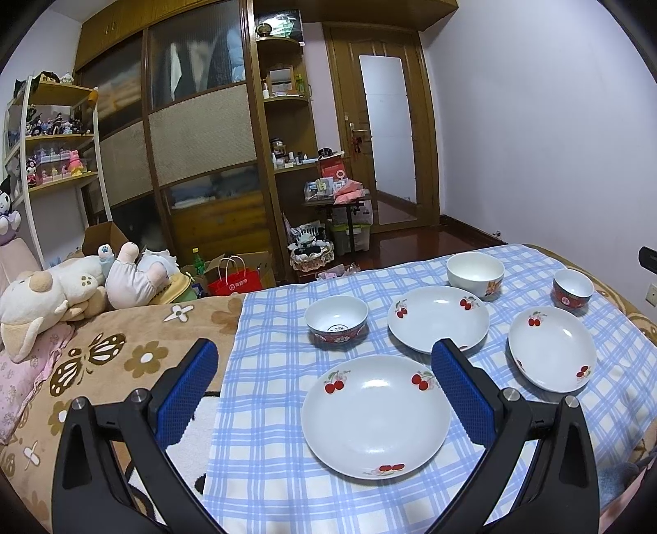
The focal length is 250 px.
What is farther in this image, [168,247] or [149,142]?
[168,247]

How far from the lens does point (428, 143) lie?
1988 mm

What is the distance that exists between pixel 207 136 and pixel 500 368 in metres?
1.594

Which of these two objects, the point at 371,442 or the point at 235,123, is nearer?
the point at 371,442

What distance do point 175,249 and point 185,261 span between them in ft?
0.350

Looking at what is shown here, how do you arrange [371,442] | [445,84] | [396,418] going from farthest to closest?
[445,84], [396,418], [371,442]

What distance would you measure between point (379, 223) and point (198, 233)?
1.536 m

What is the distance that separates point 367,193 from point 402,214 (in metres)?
0.816

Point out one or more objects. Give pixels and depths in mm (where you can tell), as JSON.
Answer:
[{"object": "blue checked cloth", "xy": [267, 370], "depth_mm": 382}, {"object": "large white bowl", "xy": [475, 273]}, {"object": "wardrobe", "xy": [197, 136], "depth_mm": 1188}, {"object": "cluttered small table", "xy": [341, 201], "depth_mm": 1301}, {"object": "small red-patterned bowl", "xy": [337, 321], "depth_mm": 482}, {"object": "brown flowered blanket", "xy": [115, 362]}]

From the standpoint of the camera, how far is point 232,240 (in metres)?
1.511

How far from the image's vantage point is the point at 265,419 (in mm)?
294

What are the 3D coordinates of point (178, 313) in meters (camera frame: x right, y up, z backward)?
(-0.385, -0.119, -0.575)

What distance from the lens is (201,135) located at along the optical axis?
1.192 m

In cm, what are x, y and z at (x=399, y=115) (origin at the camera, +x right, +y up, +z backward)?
(65.3, 134.2, -188.1)

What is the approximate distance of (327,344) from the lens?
434mm

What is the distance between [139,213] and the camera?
1.365 meters

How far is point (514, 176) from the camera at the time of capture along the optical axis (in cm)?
127.1

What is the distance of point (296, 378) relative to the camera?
1.191ft
